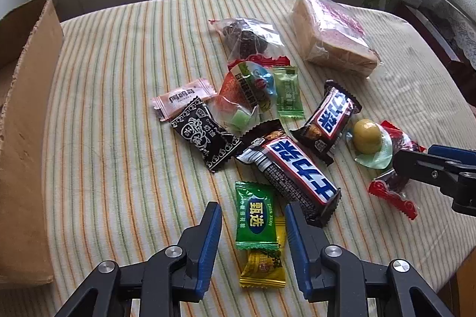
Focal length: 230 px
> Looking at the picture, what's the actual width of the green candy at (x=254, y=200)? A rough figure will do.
21 millimeters
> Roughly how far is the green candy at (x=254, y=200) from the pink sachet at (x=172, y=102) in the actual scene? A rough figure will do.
92 millimeters
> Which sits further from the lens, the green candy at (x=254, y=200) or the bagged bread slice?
the bagged bread slice
